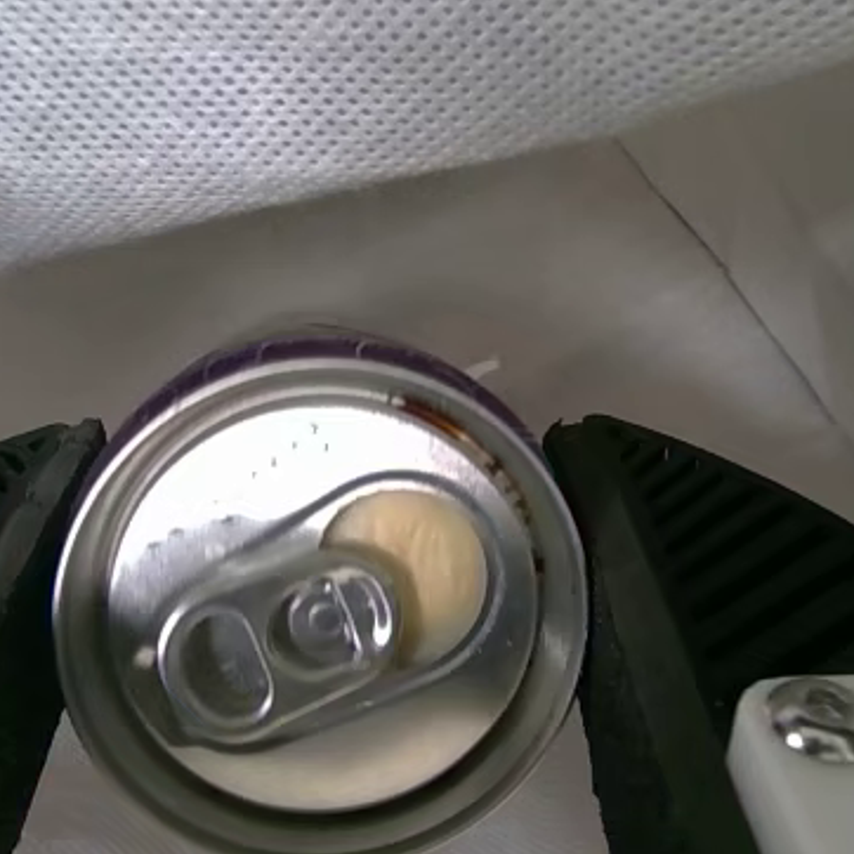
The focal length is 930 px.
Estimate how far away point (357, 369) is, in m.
0.094
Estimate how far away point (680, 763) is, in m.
0.067
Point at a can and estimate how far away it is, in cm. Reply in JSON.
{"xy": [324, 588], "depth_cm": 9.3}
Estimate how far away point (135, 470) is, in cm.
9.5
